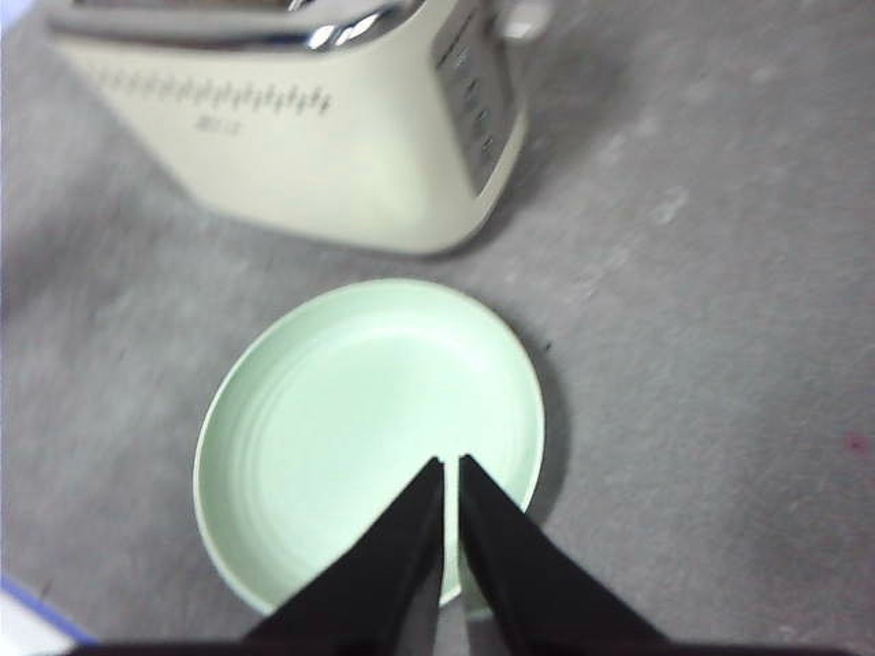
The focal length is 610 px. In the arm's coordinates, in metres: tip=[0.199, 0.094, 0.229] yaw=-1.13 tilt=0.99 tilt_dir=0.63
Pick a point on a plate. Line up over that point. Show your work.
Plate: at (364, 422)
Where the gripper would land: (569, 630)
Error right in the image ≈ -0.107 m
Error up in the image ≈ 0.111 m
Image right, in the arm's axes = (cos(yaw), sin(yaw)) = (cos(-1.13), sin(-1.13)) = (0.427, -0.904)
Image up, in the arm's axes = (-sin(yaw), cos(yaw)) = (0.904, 0.427)
Move = error right · image right + error up · image up = -0.107 · (0.427, -0.904) + 0.111 · (0.904, 0.427) = (0.055, 0.144) m
Target = tip + move = (0.199, 0.094) + (0.055, 0.144) = (0.254, 0.238) m
Distance to move = √(0.055² + 0.144²) = 0.154 m
Already lined up (within 0.02 m)? 0.154 ≥ 0.02, so no
